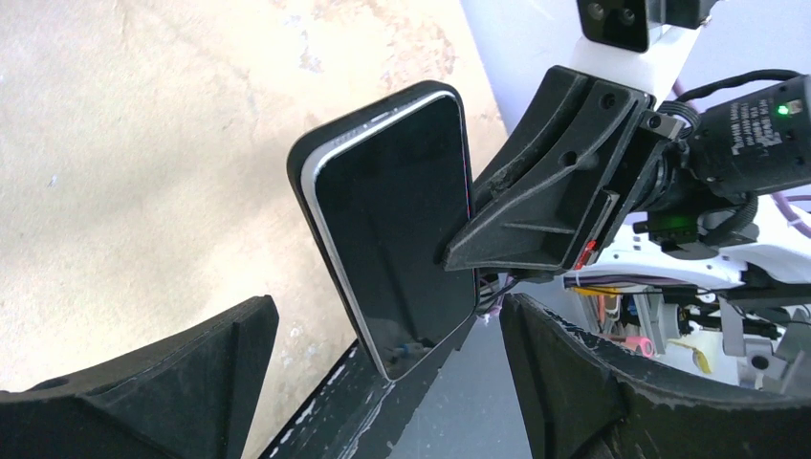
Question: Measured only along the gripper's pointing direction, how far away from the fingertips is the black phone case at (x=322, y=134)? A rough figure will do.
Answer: 31 mm

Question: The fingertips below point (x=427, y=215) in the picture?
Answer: Yes

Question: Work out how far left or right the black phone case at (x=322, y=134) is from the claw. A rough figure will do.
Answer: Left: 21 mm

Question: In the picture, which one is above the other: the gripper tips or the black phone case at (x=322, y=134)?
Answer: The black phone case at (x=322, y=134)

